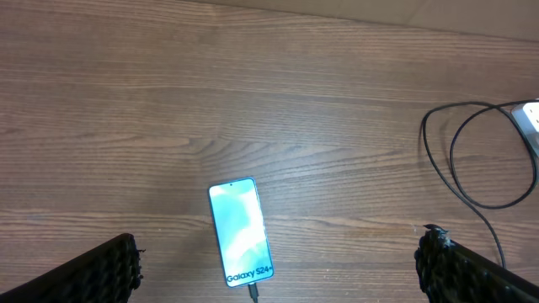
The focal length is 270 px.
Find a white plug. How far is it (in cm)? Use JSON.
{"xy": [525, 113], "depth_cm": 51.6}
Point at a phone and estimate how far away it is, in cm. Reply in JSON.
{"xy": [234, 202], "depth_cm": 43.3}
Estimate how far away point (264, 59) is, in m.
0.493
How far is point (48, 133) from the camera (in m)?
0.423
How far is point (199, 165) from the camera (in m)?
0.445
